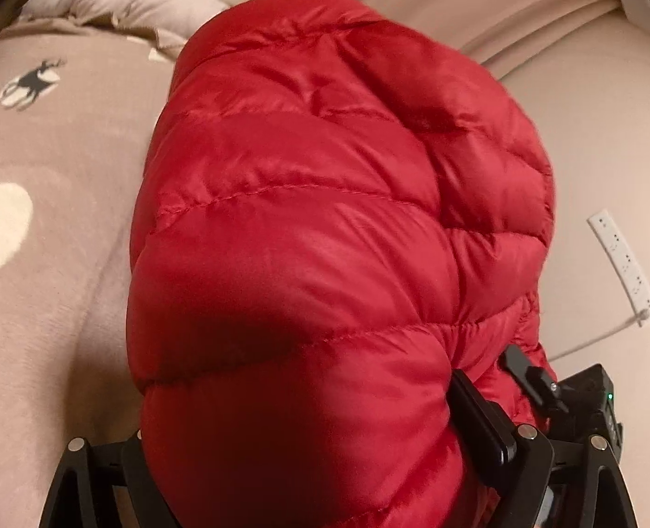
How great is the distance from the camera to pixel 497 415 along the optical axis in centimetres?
6.8

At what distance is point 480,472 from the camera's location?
0.060 meters

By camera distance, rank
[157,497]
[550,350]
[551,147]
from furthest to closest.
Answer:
[551,147] > [550,350] > [157,497]

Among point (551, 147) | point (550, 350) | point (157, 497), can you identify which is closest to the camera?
point (157, 497)

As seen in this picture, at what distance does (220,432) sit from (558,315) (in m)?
0.979

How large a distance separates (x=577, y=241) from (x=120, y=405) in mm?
1075

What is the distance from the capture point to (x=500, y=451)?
5.5cm

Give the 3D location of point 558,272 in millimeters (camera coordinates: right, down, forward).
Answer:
(745, 4, 697)

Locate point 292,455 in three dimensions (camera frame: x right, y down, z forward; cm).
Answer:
(-0.7, 3.6, 4.6)

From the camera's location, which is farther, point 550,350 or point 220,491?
point 550,350

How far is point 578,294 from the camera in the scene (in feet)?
2.052

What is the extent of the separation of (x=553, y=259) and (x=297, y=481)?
100.8 centimetres

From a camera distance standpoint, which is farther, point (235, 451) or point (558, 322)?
point (558, 322)

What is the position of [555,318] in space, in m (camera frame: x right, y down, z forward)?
(0.721, 0.150, 0.672)

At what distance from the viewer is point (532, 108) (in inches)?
33.12

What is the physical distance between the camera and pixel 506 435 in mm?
59

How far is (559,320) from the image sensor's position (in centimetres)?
66.0

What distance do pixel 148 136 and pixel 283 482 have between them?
0.256m

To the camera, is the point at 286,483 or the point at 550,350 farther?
the point at 550,350

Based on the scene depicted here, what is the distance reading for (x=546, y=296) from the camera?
0.712 metres

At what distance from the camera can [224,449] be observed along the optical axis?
4.6 cm

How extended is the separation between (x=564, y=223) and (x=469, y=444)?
1.002 metres

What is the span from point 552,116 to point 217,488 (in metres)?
1.347
